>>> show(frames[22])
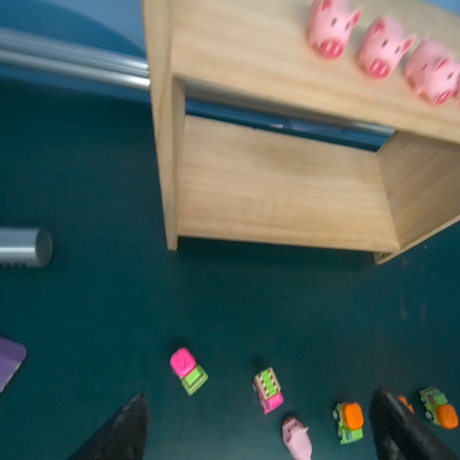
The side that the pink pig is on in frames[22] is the right.
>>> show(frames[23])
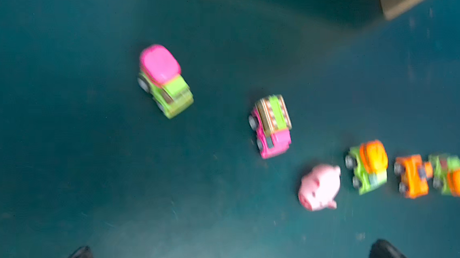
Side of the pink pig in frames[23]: right.
